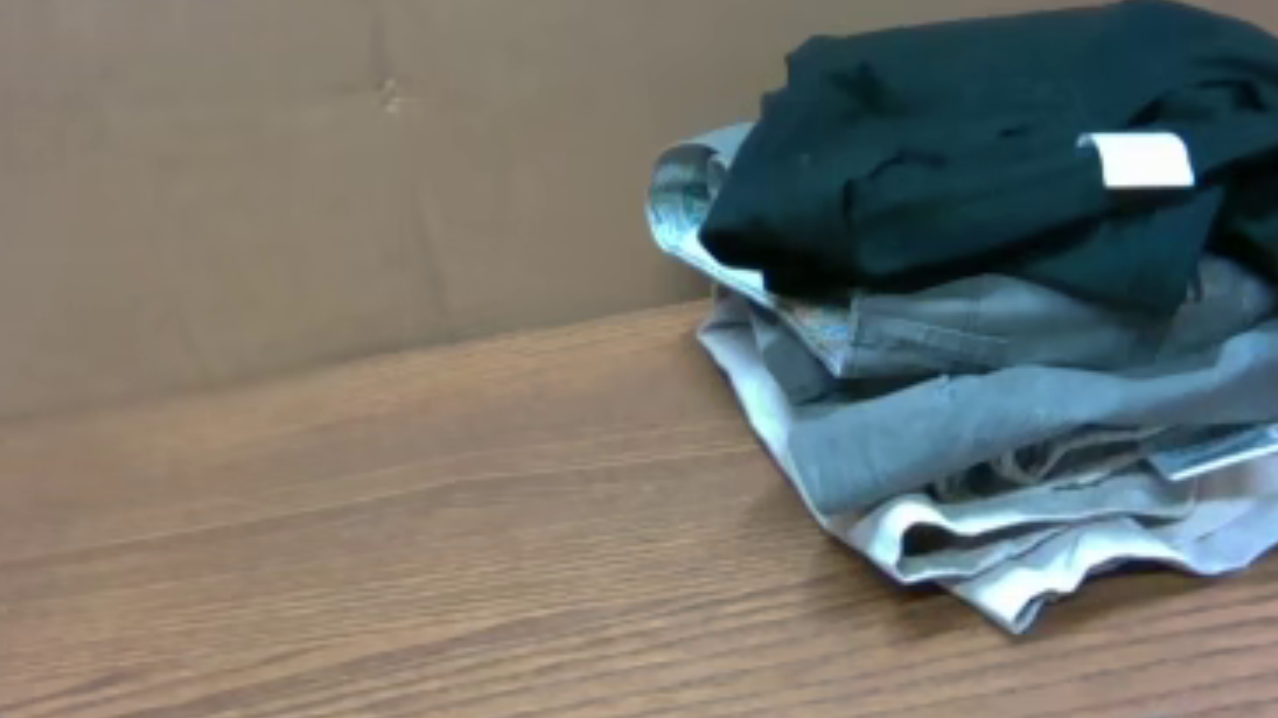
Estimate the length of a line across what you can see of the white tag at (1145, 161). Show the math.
Real span ≈ 2.6 cm
Edge pixels: (1101, 161), (1188, 161)
Apparent span = 1188 − 1101 = 87 px
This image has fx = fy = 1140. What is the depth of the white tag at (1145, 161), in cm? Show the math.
Depth = focal length × real span ÷ apparent span = 1140 × 2.6 ÷ 87 = 34.1 cm
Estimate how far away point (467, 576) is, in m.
0.44
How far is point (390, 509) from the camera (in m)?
0.50
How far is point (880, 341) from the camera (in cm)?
37.2
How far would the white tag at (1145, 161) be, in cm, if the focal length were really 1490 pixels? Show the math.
Depth = focal length × real span ÷ apparent span = 1490 × 2.6 ÷ 87 = 44.5 cm
